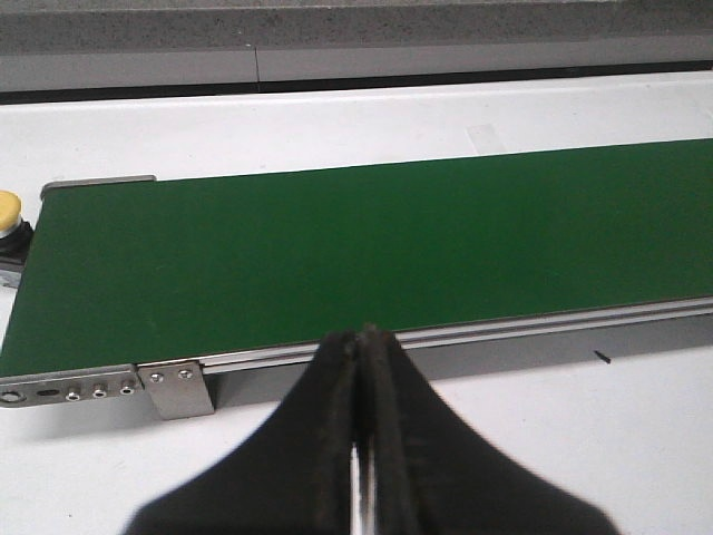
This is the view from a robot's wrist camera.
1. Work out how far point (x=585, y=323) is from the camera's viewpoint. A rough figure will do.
359 mm
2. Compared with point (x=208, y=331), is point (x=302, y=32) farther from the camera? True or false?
true
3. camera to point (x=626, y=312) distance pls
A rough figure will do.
357 mm
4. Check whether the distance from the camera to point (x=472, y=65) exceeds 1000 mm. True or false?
false
